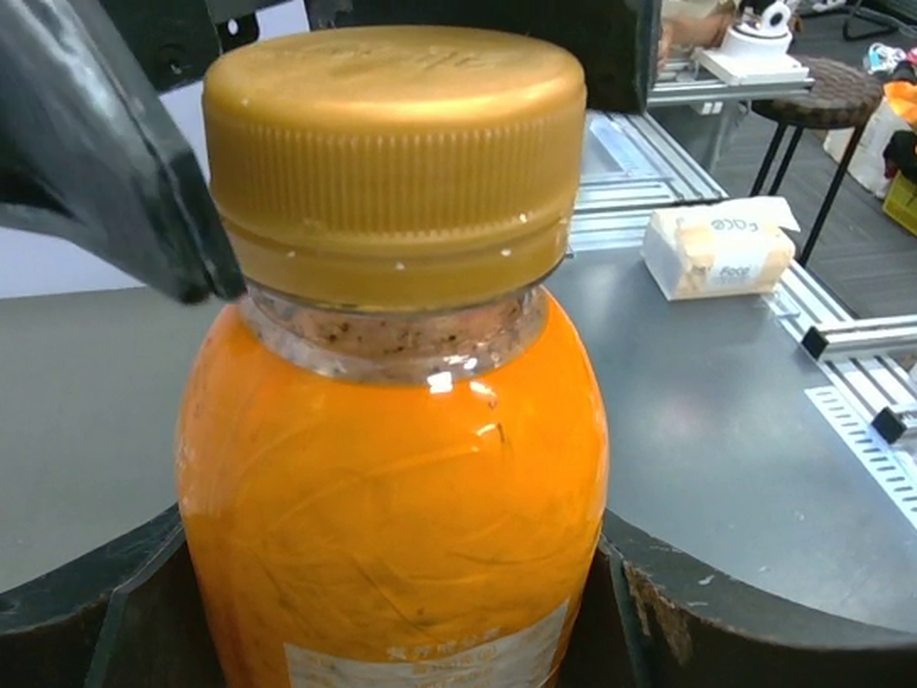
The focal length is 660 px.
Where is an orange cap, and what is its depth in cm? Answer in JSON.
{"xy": [397, 163], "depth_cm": 5.6}
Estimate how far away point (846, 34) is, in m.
3.312
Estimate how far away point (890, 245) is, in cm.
238.1
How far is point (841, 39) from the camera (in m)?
3.300
